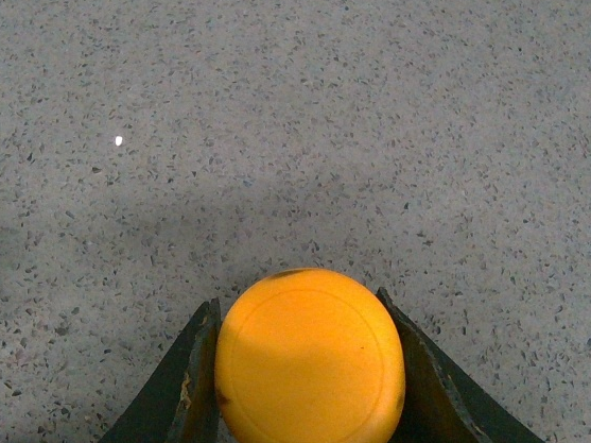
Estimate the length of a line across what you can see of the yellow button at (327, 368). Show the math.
Physical span ≈ 3.5 cm
Edges: (215, 368), (403, 368)
Span in the image = 403 - 215 = 188 px
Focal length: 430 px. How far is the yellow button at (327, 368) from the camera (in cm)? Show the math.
Distance = focal length · physical span / span in the image = 430 · 3.5 / 188 = 8.0 cm
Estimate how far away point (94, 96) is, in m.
0.189
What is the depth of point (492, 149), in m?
0.196
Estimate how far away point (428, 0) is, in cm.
23.4
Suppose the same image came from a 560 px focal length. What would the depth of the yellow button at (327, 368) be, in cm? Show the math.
Distance = focal length · physical span / span in the image = 560 · 3.5 / 188 = 10.4 cm
